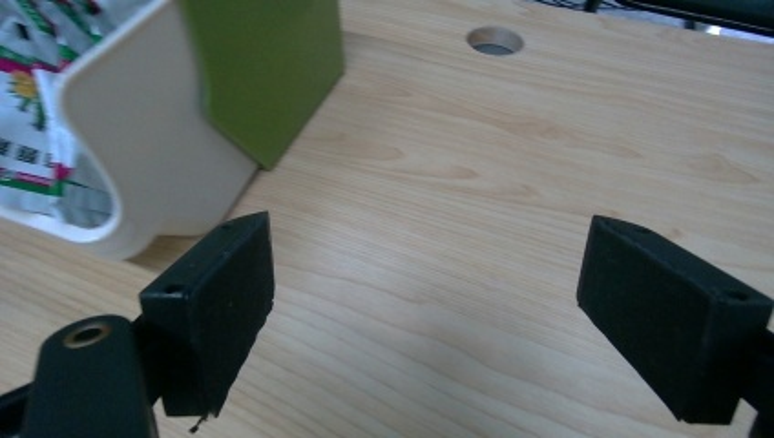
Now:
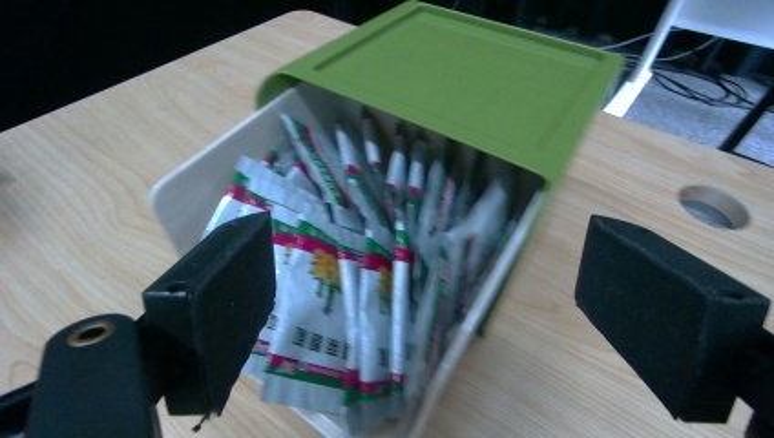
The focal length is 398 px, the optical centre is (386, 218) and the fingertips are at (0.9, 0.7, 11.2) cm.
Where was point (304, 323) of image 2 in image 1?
[3, 133]
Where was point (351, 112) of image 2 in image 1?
out of view
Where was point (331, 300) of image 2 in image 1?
[43, 117]
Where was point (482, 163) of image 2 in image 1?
out of view
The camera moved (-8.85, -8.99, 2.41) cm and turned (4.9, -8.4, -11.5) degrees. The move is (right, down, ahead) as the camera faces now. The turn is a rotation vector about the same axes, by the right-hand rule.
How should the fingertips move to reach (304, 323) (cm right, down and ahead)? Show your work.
Same point in image 1: (3, 133)
Lens distortion: small
Corrected for the turn = (3, 133) rotated by (-4.9, 8.4, 11.5) degrees = (125, 116)
Shift in y = 116 − 323 = -207 px
Pixels from centre = 116 − 218 = -102 px
Depth = (focal length × move down − pixels from centre × move ahead) ÷ shift = (398 × (-8.99) − (-102) × 2.41) ÷ (-207) = (-3578.02 − (-245.82)) ÷ (-207) = -3332.2 ÷ (-207) = 16.1 cm
Right of the camera = (x − centre x) × depth ÷ focal length = (304 − 386) × 16.1 ÷ 398 = -3.3 cm
Down from the camera = (y − centre y) × depth ÷ focal length = (323 − 218) × 16.1 ÷ 398 = 4.2 cm
From the fingertips = (right, down, depth) − fingertips = (-3.3, 4.2, 16.1) − (0.9, 0.7, 11.2) = (-4.2, 3.5, 4.9) cm
Between the fingers? no
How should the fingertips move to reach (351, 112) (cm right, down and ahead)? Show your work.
Same point in image 1: out of view, so can't triangulate
Estimated depth ≈ 23.1 cm
Right of the camera = (x − centre x) × depth ÷ focal length = (351 − 386) × 23.1 ÷ 398 = -2.0 cm
Down from the camera = (y − centre y) × depth ÷ focal length = (112 − 218) × 23.1 ÷ 398 = -6.2 cm
From the fingertips = (right, down, depth) − fingertips = (-2.0, -6.2, 23.1) − (0.9, 0.7, 11.2) = (-2.9, -6.9, 11.9) cm
Between the fingers? no
